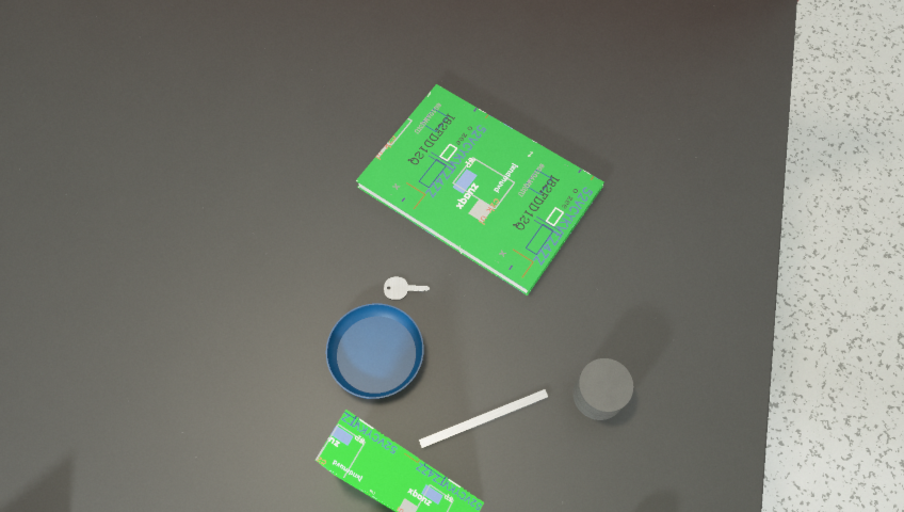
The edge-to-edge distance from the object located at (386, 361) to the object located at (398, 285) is 0.6 in.
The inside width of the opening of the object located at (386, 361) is 3.7 in.
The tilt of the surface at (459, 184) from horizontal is 0 deg.
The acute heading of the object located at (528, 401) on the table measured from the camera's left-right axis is 22 deg.
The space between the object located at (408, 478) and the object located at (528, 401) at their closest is 0.6 in.
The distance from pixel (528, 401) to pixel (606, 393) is 3.1 in.
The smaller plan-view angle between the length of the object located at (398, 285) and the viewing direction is 88 deg.
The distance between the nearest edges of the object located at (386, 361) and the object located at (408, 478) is 1.1 in.
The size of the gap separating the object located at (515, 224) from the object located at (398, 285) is 2.0 in.
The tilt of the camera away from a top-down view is 22 deg.
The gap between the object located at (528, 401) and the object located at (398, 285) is 5.6 in.
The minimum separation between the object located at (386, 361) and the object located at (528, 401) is 2.0 in.
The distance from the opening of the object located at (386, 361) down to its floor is 0.6 in.
